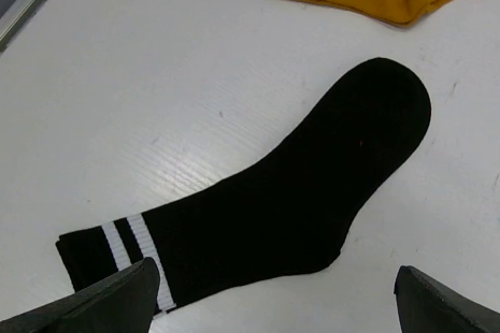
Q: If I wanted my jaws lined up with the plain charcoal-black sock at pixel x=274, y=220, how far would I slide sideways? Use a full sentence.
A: The TCP must translate sideways to align with the plain charcoal-black sock at pixel x=274, y=220, by 0.9 centimeters left.
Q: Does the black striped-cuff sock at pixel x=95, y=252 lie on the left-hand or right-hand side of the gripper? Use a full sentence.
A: To grasp the black striped-cuff sock at pixel x=95, y=252, the jaws have to slide left.
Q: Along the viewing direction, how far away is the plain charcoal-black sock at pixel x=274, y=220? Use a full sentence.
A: In camera coordinates, the plain charcoal-black sock at pixel x=274, y=220 has a depth of 30.9 centimeters.
